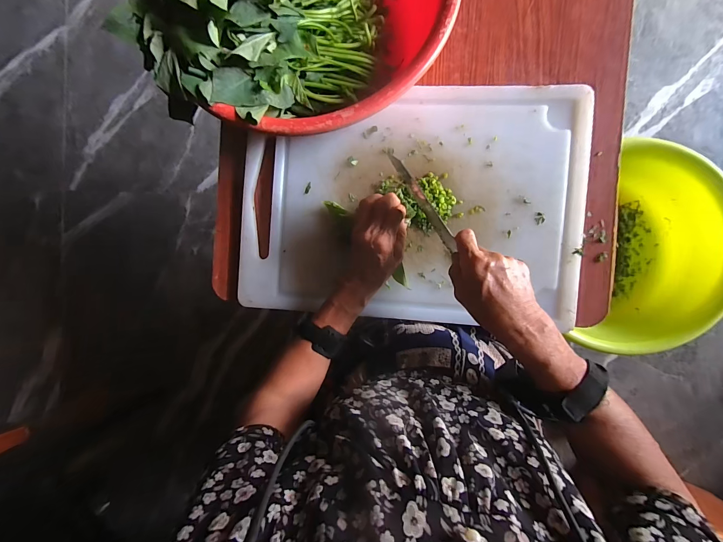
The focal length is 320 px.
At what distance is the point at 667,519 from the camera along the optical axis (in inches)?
10.13

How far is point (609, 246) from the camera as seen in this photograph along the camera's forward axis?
436 mm

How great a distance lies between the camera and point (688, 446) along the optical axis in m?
0.919

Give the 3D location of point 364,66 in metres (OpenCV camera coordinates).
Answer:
(0.003, -0.248, 0.383)

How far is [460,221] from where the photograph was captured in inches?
17.51

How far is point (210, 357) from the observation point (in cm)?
97.3

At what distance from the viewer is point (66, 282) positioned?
89.5 centimetres

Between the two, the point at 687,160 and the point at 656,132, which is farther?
the point at 656,132

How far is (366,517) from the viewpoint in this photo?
199mm

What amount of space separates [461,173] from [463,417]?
0.312m

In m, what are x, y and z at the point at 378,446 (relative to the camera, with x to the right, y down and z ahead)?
(0.013, 0.136, 0.247)

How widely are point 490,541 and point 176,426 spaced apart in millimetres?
1034

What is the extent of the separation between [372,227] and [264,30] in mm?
248

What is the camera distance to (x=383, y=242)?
15.04 inches

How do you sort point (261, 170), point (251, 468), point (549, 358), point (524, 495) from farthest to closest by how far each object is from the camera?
point (261, 170), point (549, 358), point (251, 468), point (524, 495)

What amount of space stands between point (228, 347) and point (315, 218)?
68.6 cm

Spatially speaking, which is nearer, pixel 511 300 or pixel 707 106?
pixel 511 300

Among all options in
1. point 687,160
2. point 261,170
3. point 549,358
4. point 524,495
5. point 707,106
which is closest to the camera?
point 524,495

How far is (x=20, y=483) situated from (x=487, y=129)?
1.296 metres

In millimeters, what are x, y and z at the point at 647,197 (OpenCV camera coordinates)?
(553, -143, 613)

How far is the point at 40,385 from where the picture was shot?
0.901 m

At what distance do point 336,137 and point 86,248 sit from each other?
2.869ft
